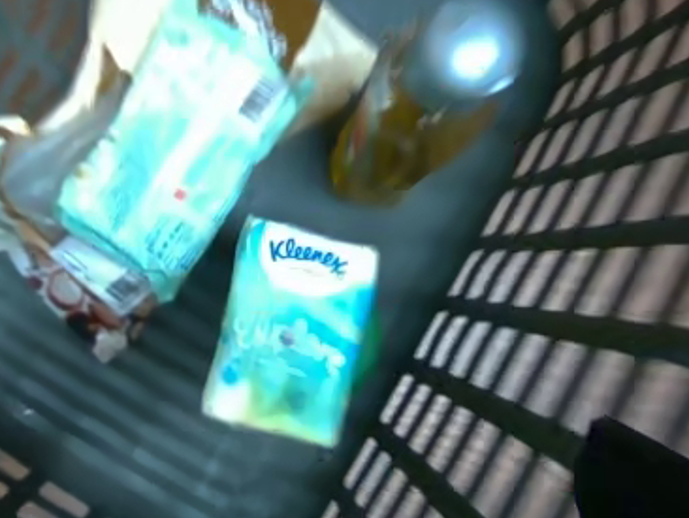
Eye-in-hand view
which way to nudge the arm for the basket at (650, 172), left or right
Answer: Hmm, right.
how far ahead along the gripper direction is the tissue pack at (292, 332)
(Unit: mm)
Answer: Estimated 111 mm.
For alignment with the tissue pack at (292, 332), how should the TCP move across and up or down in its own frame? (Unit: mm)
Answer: Shift 7 mm right and 58 mm down.
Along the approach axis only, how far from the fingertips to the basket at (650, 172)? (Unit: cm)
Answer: Approximately 12.8 cm.
